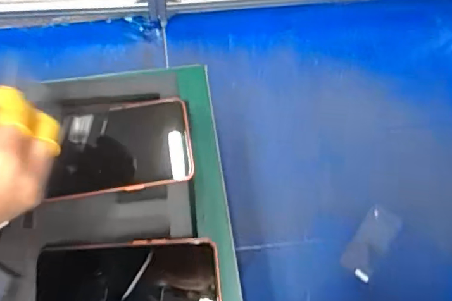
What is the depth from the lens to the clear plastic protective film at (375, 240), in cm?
100.6
